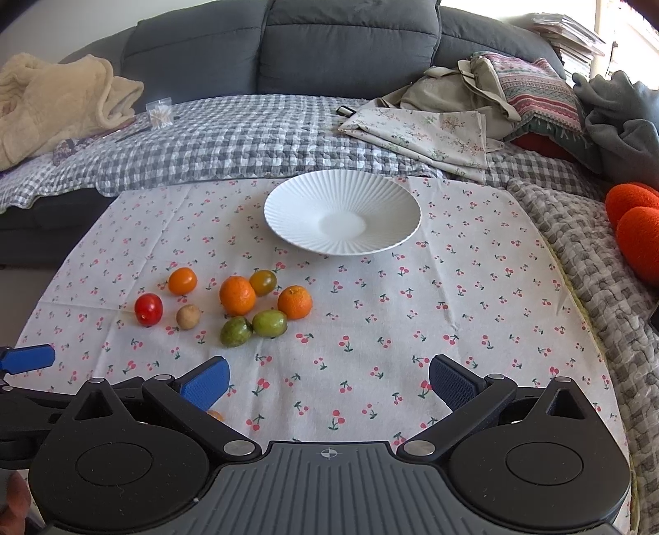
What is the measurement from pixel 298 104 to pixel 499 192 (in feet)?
1.982

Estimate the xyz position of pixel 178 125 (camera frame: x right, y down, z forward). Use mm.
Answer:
(-381, -400, 630)

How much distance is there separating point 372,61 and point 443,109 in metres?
0.317

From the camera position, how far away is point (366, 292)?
13.94 inches

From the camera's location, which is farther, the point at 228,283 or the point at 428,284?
the point at 428,284

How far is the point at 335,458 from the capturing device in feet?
0.180

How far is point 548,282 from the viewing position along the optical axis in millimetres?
354

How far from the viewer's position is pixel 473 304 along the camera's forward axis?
34.2cm

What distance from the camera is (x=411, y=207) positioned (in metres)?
0.418

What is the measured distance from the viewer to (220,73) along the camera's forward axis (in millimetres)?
823

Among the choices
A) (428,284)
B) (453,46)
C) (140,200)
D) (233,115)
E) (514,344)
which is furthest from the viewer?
(453,46)

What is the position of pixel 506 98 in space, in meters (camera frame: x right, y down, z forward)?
(0.438, -0.465, 0.568)

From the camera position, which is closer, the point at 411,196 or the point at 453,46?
the point at 411,196

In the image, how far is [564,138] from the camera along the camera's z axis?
521mm

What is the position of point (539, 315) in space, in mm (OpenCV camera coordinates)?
(263, 39, 321)

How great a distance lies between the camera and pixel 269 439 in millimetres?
236

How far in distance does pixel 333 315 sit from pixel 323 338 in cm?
3.2

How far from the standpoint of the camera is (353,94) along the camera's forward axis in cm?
84.2

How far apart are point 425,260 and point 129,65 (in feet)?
4.265

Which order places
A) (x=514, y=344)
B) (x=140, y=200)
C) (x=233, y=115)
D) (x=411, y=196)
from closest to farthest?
1. (x=514, y=344)
2. (x=411, y=196)
3. (x=140, y=200)
4. (x=233, y=115)

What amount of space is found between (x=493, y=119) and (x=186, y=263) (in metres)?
0.703

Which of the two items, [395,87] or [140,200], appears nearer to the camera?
[140,200]

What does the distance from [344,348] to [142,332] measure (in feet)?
0.761
